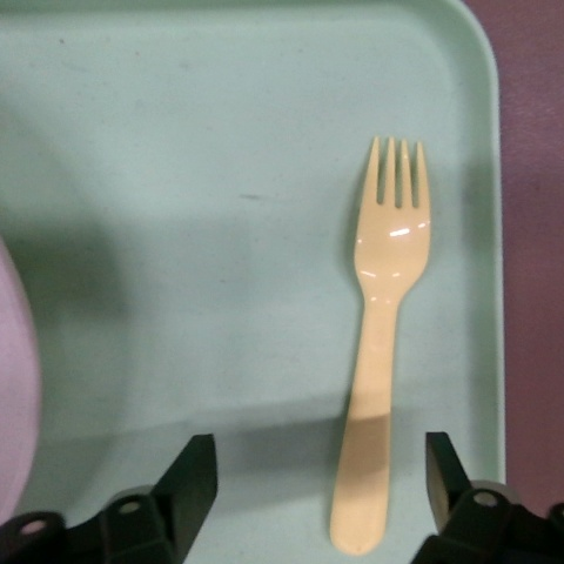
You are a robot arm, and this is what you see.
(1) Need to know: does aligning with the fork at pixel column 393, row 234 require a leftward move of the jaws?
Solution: no
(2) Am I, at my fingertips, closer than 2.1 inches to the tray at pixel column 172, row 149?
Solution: no
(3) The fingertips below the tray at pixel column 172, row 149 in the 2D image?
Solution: yes
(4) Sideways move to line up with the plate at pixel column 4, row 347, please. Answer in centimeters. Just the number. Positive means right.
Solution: -9
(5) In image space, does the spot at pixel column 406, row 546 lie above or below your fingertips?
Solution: below
